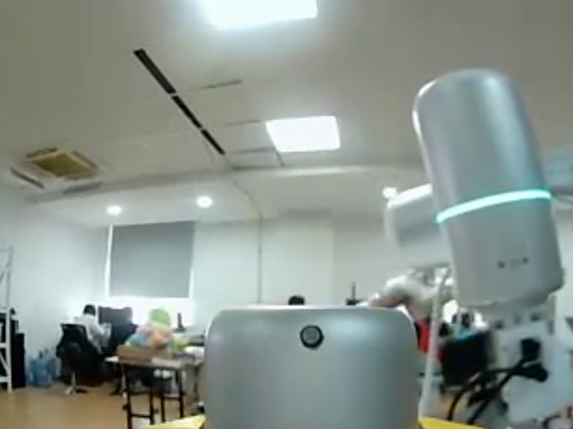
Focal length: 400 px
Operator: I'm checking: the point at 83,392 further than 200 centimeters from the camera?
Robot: yes
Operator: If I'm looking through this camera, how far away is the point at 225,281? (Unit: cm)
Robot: Depth: 508.0 centimeters.
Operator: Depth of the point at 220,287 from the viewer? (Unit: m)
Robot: Around 5.064 meters.
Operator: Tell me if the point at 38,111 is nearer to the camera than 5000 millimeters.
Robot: yes
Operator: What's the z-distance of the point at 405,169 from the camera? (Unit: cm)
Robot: Its depth is about 412.6 centimeters.
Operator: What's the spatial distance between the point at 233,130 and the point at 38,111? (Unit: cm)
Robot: That's roughly 178.1 centimeters.
